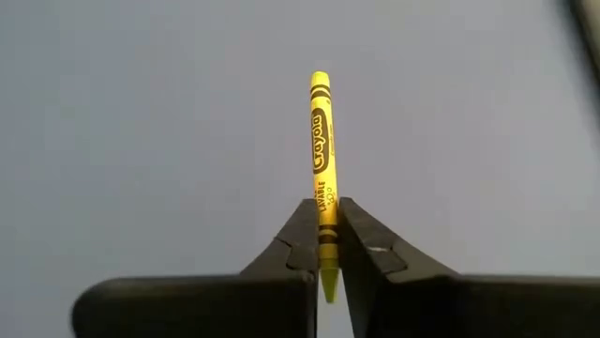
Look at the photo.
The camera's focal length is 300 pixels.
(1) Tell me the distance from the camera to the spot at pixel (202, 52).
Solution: roughly 0.216 m
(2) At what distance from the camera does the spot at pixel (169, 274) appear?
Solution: roughly 0.177 m
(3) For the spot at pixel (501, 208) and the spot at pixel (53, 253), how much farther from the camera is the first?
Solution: roughly 0.117 m
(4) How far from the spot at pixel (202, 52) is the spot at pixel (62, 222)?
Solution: roughly 0.137 m
